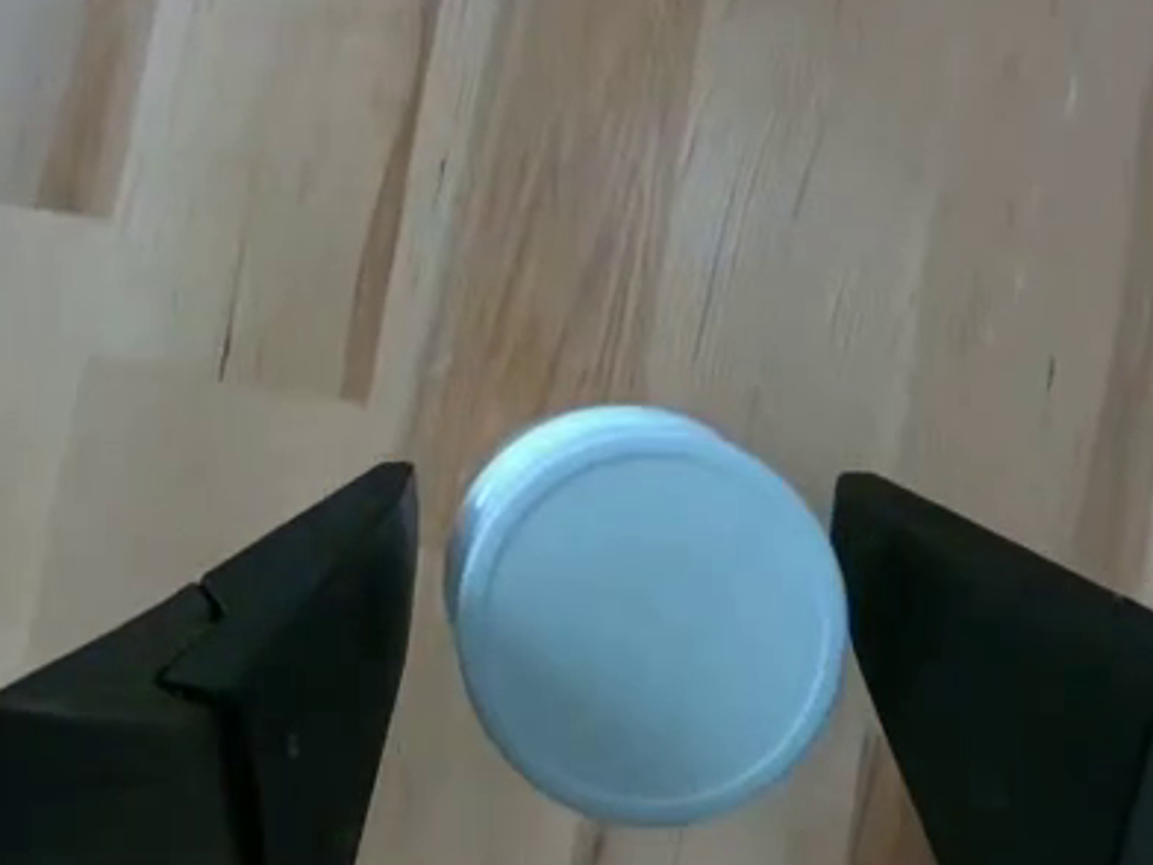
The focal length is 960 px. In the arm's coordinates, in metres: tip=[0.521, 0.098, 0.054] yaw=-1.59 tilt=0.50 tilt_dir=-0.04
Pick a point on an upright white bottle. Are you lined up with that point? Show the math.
Upright white bottle: pixel (654, 610)
Where the gripper would land: (642, 522)
Offset right in the image ≈ -0.001 m
Offset up in the image ≈ -0.008 m
Image right, in the arm's axes = (cos(yaw), sin(yaw)) = (cos(-1.59), sin(-1.59)) = (-0.019, -1.000)
Image up, in the arm's axes = (-sin(yaw), cos(yaw)) = (1.000, -0.019)
Move = offset right · image right + offset up · image up = -0.001 · (-0.019, -1.000) + (-0.008) · (1.000, -0.019) = (-0.008, 0.001) m
New position = tip + move = (0.521, 0.098) + (-0.008, 0.001) = (0.513, 0.099) m
Length of the move = √((-0.008)² + 0.001²) = 0.008 m
Lined up (within 0.02 m)? 0.008 < 0.02, so yes
